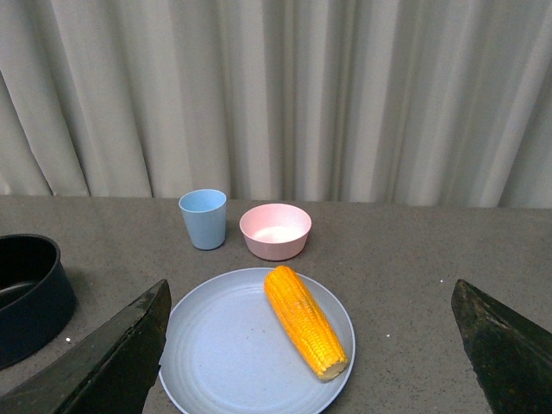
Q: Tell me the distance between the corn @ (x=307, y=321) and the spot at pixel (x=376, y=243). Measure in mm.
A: About 261 mm.
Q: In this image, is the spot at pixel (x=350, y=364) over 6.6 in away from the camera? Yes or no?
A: Yes.
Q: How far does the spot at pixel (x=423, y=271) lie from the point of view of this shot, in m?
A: About 0.528 m.
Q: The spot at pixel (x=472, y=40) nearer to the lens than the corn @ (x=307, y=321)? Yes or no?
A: No.
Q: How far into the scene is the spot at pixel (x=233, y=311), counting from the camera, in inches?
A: About 17.9 in.
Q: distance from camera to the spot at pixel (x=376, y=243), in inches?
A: About 23.5 in.
